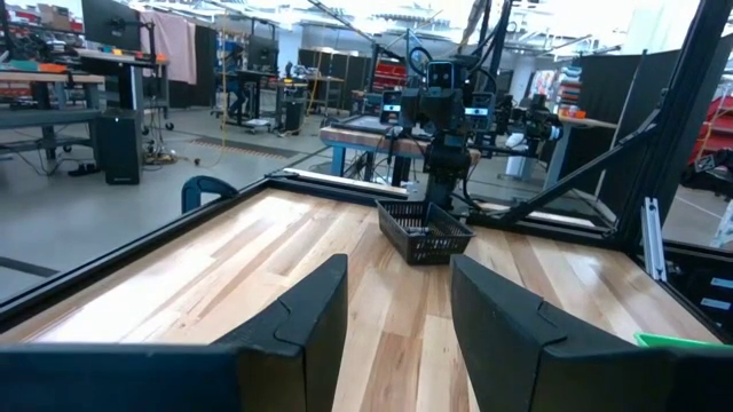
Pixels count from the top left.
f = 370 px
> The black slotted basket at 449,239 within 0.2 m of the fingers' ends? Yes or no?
no
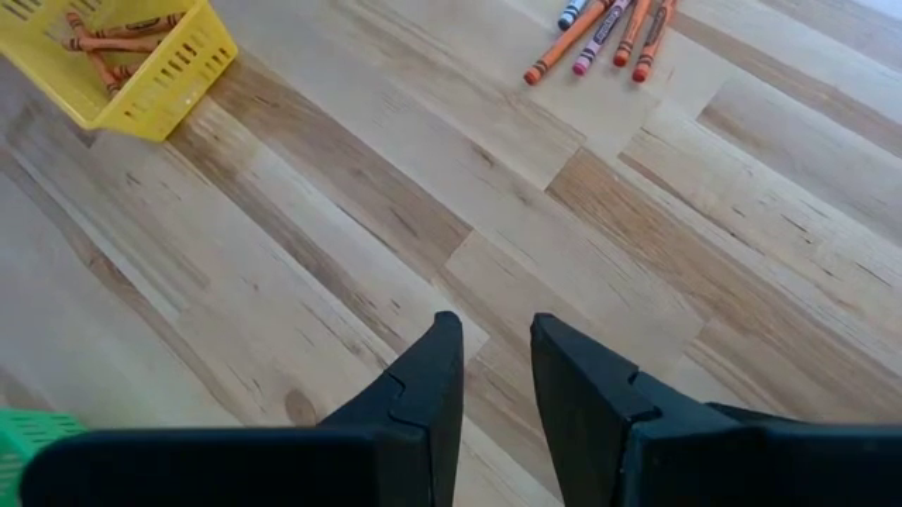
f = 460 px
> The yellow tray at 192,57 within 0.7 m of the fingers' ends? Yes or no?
yes
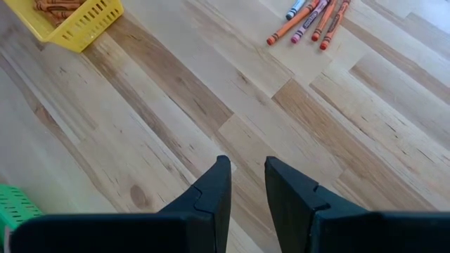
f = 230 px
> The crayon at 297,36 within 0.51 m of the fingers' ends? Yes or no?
yes
